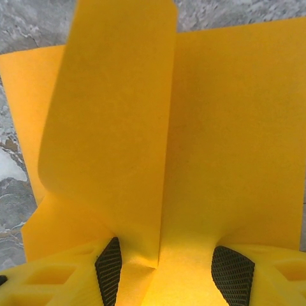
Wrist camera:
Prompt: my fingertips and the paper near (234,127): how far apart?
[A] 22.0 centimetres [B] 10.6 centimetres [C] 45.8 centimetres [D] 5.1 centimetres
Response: [D] 5.1 centimetres

